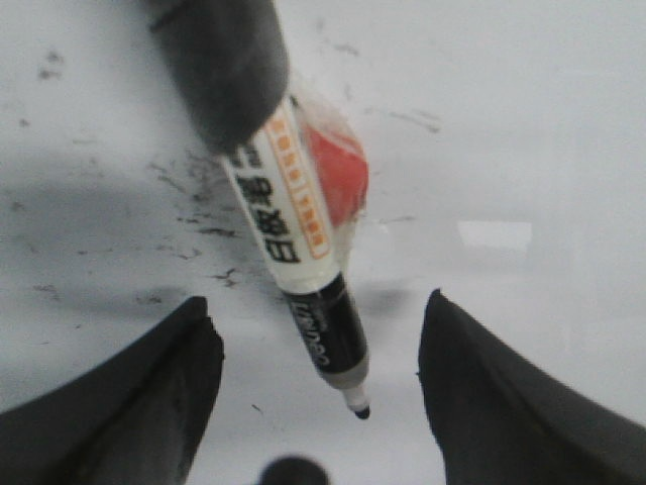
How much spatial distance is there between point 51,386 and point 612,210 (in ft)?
0.587

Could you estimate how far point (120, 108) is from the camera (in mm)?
106

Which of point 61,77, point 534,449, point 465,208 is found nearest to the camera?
point 534,449

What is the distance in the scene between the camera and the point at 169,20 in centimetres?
7.0

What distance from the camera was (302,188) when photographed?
90 millimetres

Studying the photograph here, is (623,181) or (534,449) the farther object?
(623,181)

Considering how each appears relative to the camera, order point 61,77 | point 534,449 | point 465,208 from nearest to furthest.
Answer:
point 534,449 < point 61,77 < point 465,208

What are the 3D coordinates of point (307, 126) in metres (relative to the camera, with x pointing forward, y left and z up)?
(0.094, 0.003, 0.018)

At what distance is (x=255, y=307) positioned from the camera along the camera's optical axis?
0.145m

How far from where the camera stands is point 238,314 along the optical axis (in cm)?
14.7

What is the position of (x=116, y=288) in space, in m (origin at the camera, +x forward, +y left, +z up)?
(0.139, 0.058, -0.019)

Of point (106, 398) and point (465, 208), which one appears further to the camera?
point (465, 208)

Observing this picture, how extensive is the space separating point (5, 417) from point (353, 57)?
8.4 cm

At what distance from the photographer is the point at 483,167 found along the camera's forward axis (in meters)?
0.117

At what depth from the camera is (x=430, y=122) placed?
0.359 feet

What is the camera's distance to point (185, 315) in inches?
4.15

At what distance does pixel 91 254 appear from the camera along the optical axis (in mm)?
131

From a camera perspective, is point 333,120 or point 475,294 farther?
point 475,294

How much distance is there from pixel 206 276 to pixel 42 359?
0.067m

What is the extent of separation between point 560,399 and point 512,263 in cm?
6.4

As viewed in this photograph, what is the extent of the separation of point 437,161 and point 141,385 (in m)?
0.077

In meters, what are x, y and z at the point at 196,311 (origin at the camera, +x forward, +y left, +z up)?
(0.108, 0.028, -0.020)

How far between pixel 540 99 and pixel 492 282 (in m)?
0.055
